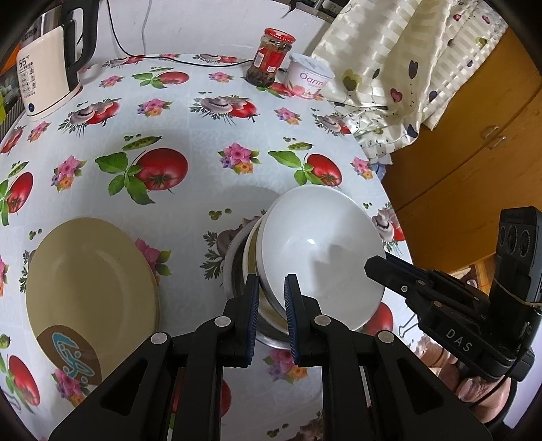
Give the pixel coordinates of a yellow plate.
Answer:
[91, 292]

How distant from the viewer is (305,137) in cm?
34.7

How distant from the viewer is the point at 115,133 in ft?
0.70

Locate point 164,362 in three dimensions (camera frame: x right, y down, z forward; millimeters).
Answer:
(-36, 46, 54)

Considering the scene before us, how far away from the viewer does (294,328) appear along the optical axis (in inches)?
3.00

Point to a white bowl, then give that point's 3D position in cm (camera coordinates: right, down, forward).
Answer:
(322, 244), at (4.7, 1.5, 18.1)

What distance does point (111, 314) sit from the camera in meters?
0.13

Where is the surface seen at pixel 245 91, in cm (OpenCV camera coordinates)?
(-4.8, -27.7, 35.6)

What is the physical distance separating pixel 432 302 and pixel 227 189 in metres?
0.23

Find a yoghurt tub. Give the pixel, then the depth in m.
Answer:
[310,76], 0.364 m

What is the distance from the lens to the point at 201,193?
22.8 centimetres

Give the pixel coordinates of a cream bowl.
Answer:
(251, 254)

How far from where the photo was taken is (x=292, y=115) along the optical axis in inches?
14.48

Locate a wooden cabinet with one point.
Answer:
[474,136]

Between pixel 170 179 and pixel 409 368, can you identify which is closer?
pixel 409 368

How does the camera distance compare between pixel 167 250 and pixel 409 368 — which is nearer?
pixel 409 368

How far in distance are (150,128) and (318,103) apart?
0.39 m

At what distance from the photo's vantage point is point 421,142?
74.2 cm

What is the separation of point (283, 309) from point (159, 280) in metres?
0.13

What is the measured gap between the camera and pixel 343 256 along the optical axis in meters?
0.18

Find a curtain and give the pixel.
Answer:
[407,68]

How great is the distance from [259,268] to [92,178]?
0.23 meters

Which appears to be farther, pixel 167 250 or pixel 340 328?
pixel 167 250
